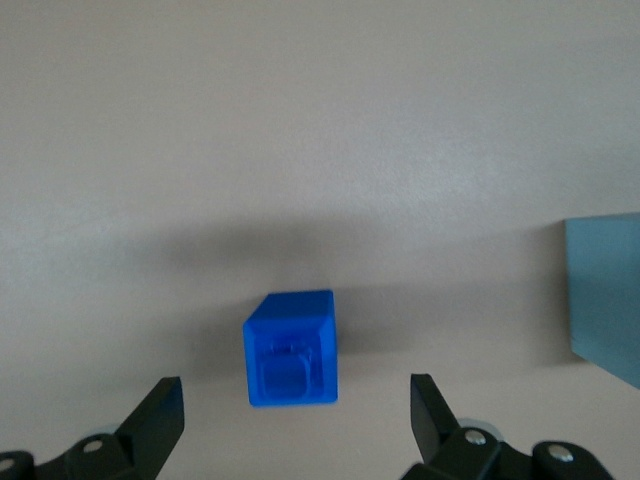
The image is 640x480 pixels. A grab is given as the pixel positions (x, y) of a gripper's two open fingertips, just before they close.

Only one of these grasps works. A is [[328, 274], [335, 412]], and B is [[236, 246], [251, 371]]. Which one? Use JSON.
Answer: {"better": "A", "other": "finger_hits_object"}

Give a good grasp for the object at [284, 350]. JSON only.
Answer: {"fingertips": [[235, 349], [355, 341]]}

